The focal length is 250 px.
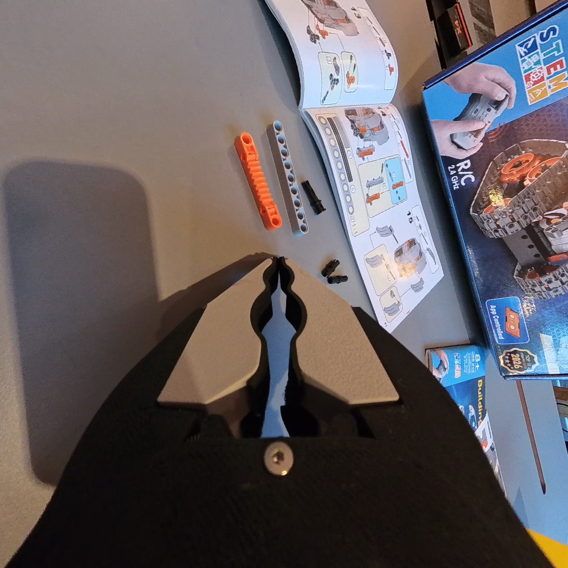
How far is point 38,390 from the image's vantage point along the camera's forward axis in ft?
0.30

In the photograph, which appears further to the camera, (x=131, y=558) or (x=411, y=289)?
(x=411, y=289)

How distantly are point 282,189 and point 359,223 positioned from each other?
0.239 feet

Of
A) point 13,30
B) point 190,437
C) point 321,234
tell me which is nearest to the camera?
point 190,437

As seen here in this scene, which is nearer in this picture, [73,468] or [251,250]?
[73,468]

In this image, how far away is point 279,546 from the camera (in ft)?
0.13

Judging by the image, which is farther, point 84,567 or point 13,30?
point 13,30

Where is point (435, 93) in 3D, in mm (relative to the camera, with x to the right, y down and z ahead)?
(141, -178, 233)

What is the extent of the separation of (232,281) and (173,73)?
11.2 centimetres

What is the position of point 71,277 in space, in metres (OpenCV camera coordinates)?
(-0.085, -0.003, 0.100)

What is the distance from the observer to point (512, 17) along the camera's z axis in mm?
3502

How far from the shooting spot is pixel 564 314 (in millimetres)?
241

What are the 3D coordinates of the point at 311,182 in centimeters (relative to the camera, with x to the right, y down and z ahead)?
(2.0, -7.3, 17.8)

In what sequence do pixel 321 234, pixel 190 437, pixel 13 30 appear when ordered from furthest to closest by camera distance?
pixel 321 234 → pixel 13 30 → pixel 190 437

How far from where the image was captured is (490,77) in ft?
0.70

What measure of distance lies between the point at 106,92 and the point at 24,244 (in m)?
0.07

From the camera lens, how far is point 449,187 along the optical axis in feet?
0.83

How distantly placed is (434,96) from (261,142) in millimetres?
194

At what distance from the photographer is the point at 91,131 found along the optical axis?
10.8 cm

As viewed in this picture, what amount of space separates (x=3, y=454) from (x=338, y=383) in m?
0.12

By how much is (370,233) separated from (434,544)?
0.630 ft

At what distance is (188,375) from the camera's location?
71 millimetres

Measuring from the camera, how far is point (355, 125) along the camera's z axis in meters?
0.20
